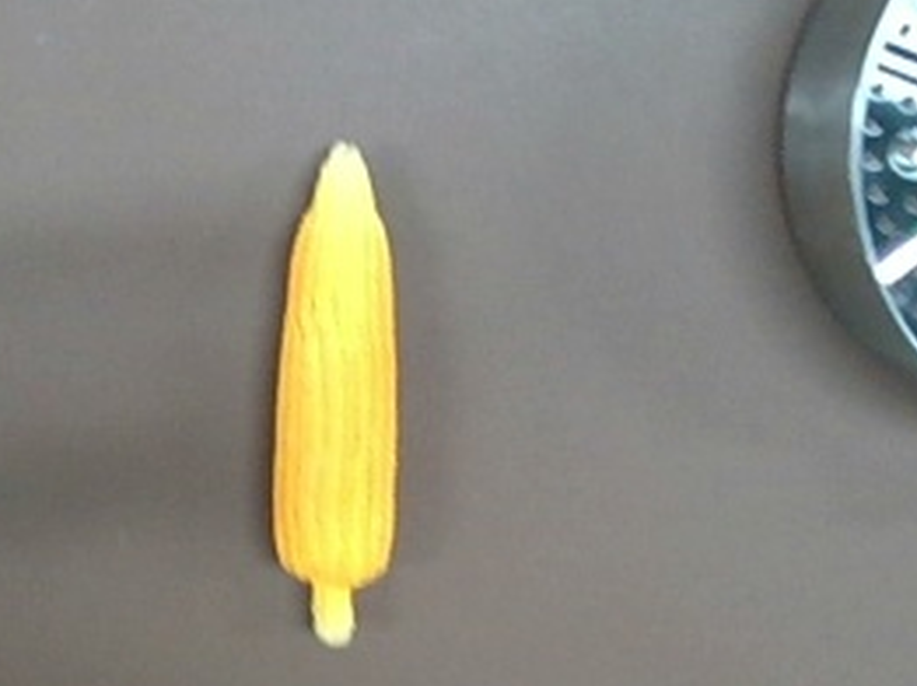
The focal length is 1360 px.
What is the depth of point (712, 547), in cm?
59.0
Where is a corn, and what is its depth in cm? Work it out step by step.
Pixel: (341, 397)
Opposite edges: (336, 145), (336, 645)
Span in the image = 645 − 145 = 500 px
Physical span ≈ 21.1 cm
Depth = focal length × physical span ÷ span in the image = 1360 × 21.1 ÷ 500 = 57.4 cm
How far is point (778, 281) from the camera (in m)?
0.566
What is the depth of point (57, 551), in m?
0.596
